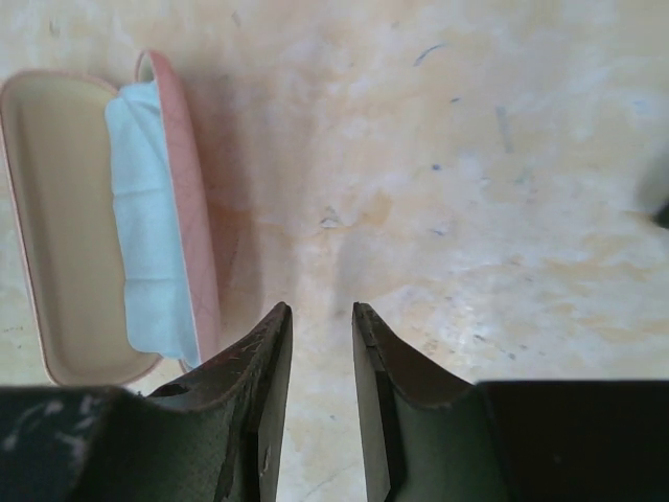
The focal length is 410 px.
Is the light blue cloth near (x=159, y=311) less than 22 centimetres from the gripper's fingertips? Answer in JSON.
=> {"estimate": true}
